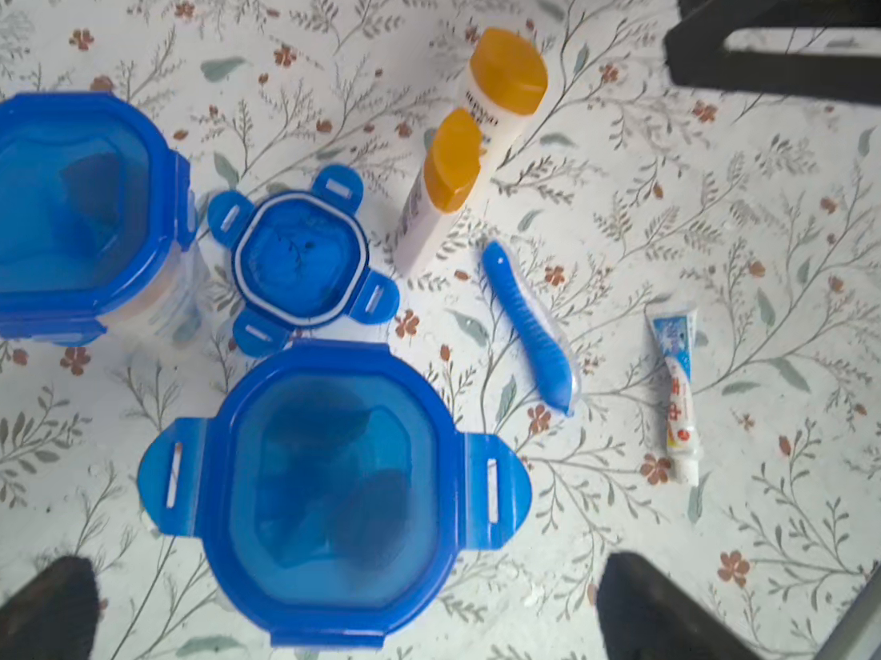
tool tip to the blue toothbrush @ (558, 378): 10 inches
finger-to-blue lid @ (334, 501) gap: 3 inches
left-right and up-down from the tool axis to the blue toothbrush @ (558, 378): 4 inches right and 4 inches down
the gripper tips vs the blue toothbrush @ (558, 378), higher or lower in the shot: lower
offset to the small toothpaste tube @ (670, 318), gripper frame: 8 inches right, 3 inches down and 9 inches forward
